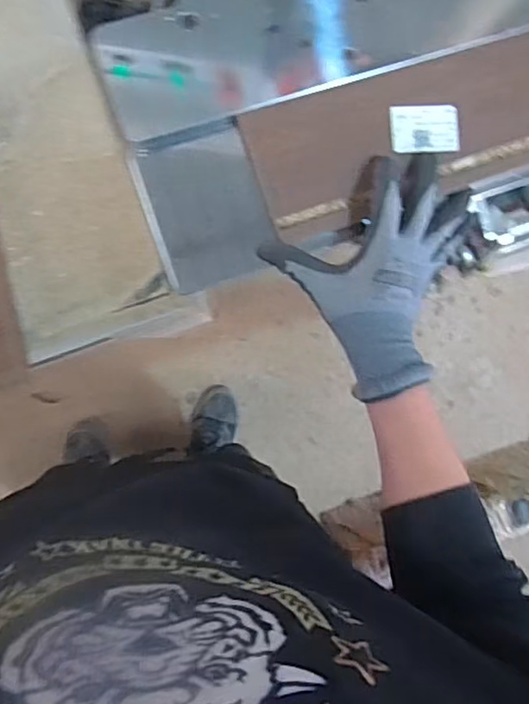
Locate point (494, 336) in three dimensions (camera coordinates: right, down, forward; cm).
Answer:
(59.6, -4.0, 154.6)

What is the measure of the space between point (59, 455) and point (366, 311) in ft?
3.79

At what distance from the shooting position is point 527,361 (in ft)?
5.13

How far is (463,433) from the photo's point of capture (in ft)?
5.02

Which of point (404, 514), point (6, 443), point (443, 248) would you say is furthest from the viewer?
point (6, 443)

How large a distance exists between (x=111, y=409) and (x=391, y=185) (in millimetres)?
1138

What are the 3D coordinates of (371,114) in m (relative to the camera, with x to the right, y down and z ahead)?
(0.094, -0.210, 0.520)

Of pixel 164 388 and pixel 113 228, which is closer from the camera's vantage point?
pixel 113 228

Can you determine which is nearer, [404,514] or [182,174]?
[404,514]

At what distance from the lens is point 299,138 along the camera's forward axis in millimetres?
521

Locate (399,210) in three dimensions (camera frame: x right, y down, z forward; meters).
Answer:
(0.112, -0.117, 0.492)

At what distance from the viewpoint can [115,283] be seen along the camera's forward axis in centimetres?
53.6

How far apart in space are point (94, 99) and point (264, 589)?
1.340 ft

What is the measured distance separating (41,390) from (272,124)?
1.11 m

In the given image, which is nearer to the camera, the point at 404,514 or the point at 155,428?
the point at 404,514

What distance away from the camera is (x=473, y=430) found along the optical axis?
152.9 centimetres

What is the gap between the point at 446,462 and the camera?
496 mm

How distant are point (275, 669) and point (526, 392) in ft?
4.78

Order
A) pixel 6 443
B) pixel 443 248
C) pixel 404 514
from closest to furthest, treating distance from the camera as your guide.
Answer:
pixel 404 514, pixel 443 248, pixel 6 443

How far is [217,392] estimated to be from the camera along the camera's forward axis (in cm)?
147.3

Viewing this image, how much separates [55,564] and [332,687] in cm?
17.6

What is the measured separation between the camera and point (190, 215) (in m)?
0.58

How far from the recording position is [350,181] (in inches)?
20.64
